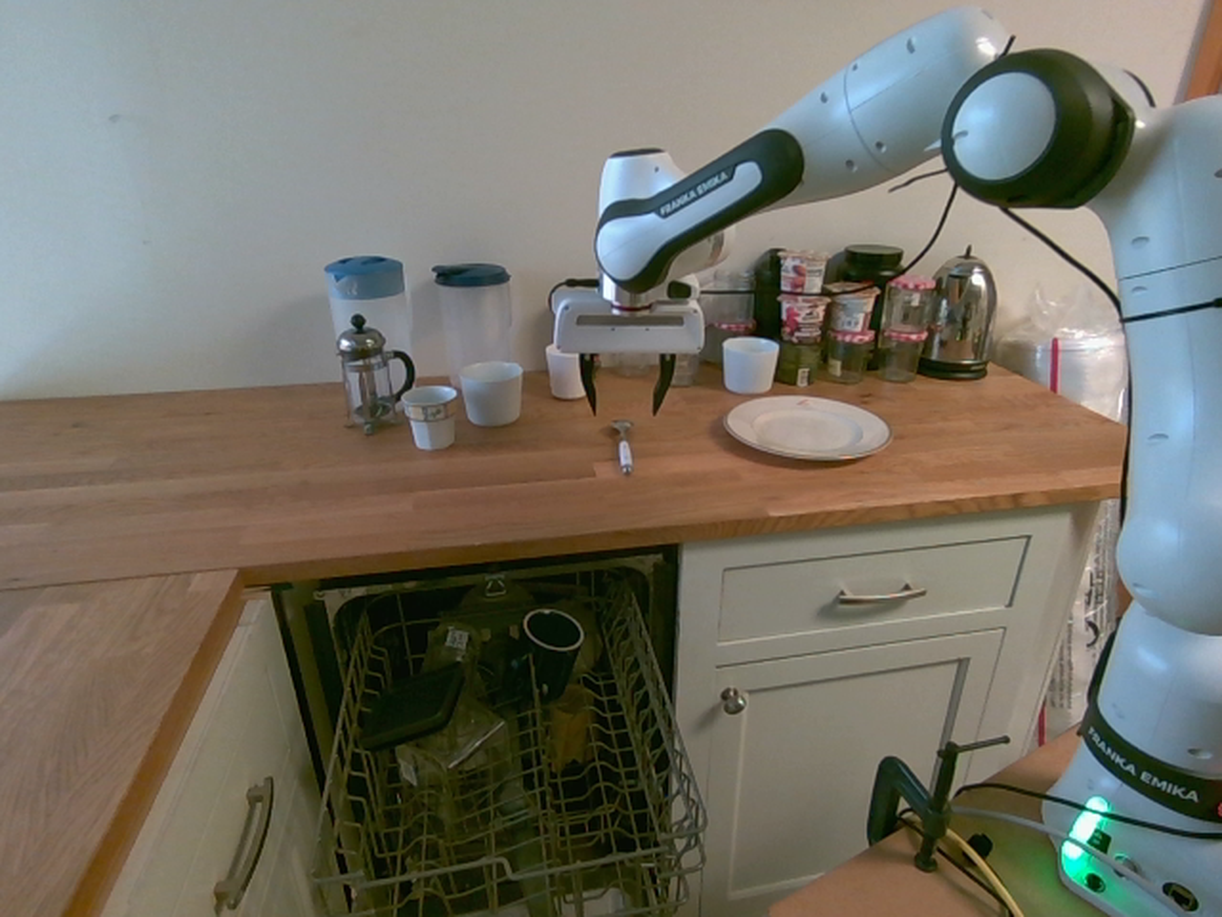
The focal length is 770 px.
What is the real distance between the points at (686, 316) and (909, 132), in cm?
39.8
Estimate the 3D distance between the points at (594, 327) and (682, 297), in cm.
12.1
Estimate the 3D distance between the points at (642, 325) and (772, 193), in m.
0.327
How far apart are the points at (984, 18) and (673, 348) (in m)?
0.508
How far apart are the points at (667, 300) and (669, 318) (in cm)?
3.6
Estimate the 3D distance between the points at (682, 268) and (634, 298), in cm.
12.4
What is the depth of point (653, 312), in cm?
99.4
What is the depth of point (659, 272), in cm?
80.9
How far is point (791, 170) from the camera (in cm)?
69.0
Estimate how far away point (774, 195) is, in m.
0.706
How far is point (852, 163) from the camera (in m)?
0.681
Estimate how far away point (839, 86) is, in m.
0.667
